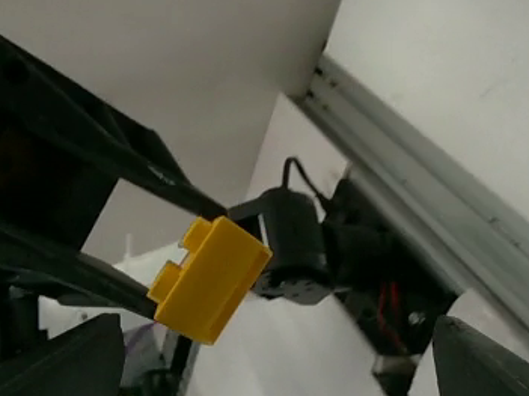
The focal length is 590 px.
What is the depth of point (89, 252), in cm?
77.3
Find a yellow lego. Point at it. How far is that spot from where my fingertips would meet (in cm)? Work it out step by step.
Where the fingertips would meet: pixel (276, 329), depth: about 14.9 cm
Yellow lego: pixel (198, 294), depth: about 15.3 cm
Forward = object depth - fingertip depth = 15.3 - 14.9 = 0.4 cm
Right of the fingertips: about -2.0 cm
Down from the fingertips: about -0.9 cm
Total distance = sqrt(forward^2 + right^2 + down^2) = sqrt(0.4^2 + (-2.0)^2 + (-0.9)^2) = 2.2 cm
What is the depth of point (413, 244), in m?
0.517
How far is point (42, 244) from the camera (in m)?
0.189
